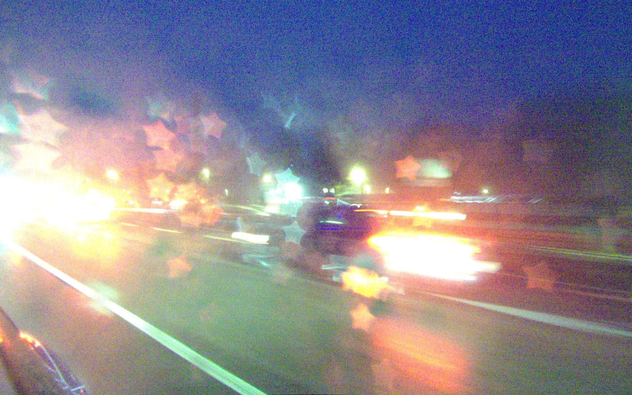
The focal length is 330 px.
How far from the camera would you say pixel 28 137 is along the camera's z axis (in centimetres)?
329

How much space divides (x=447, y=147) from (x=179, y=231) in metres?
19.4

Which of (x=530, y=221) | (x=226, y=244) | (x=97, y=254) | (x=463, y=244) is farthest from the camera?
(x=530, y=221)

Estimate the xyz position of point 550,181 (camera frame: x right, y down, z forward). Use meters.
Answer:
(15.51, -0.92, 21.29)

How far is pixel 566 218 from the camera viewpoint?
3371 cm

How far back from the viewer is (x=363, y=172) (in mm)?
47505

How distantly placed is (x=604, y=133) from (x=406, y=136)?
1230 cm

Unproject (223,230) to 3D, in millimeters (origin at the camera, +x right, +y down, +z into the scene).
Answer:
(-4912, 1854, 18481)

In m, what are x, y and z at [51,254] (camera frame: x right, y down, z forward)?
(-7.55, 1.64, 9.56)

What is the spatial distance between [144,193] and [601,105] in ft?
232

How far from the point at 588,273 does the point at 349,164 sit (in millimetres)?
27990

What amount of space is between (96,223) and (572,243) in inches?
954

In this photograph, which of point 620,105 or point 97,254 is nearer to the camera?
point 97,254

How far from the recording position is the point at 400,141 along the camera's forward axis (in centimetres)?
2701

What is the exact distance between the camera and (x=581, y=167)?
19695 millimetres

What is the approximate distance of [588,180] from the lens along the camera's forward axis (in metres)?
19.4

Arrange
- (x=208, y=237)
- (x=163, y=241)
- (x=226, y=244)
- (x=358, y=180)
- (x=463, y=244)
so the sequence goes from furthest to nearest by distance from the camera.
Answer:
(x=358, y=180) > (x=208, y=237) > (x=163, y=241) > (x=226, y=244) > (x=463, y=244)

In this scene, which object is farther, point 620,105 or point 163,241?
point 620,105

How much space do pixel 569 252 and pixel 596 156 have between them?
17.7 meters

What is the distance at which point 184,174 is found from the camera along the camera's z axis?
63517 millimetres

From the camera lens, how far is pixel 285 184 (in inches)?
613

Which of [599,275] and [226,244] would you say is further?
[226,244]

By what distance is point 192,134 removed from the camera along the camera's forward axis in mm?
27003
